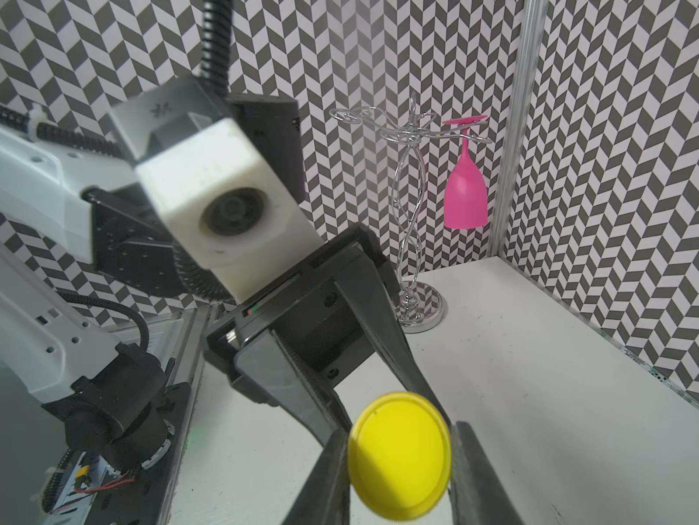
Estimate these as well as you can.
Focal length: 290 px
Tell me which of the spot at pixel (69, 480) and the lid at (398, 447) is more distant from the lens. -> That would be the spot at pixel (69, 480).
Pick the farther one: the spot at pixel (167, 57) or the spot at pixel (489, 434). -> The spot at pixel (167, 57).
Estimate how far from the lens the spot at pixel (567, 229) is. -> 55.4 cm or so.
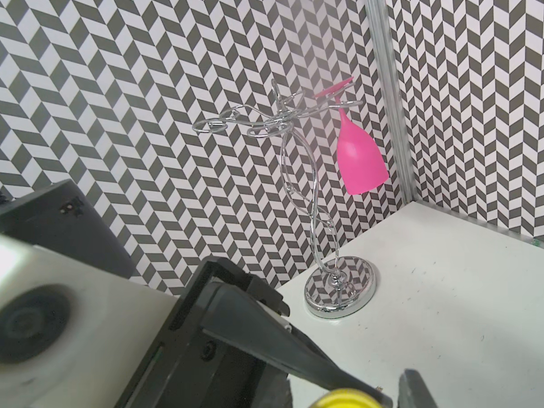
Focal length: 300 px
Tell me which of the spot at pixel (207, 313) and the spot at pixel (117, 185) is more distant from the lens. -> That would be the spot at pixel (117, 185).
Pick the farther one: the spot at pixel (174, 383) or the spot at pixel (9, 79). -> The spot at pixel (9, 79).
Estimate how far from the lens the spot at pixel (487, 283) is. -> 45.5 cm or so.
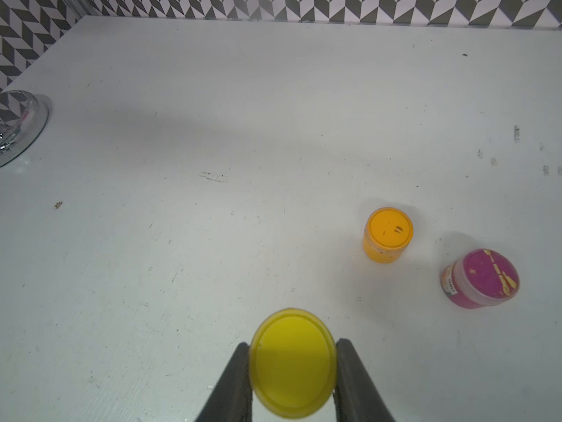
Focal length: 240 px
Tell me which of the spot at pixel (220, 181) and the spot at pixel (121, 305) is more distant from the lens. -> That would be the spot at pixel (220, 181).
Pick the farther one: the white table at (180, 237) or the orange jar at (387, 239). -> The white table.
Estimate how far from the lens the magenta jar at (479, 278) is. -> 16.0 cm or so.
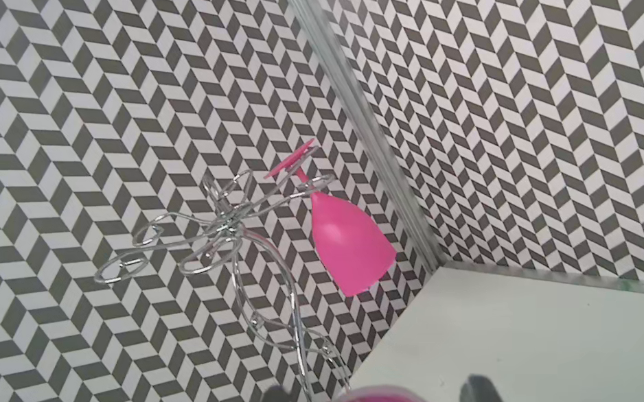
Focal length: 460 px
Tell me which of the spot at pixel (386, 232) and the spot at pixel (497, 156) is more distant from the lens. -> That would be the spot at pixel (386, 232).
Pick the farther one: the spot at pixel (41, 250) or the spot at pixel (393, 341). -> The spot at pixel (393, 341).
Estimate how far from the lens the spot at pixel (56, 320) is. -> 57.3 cm or so.
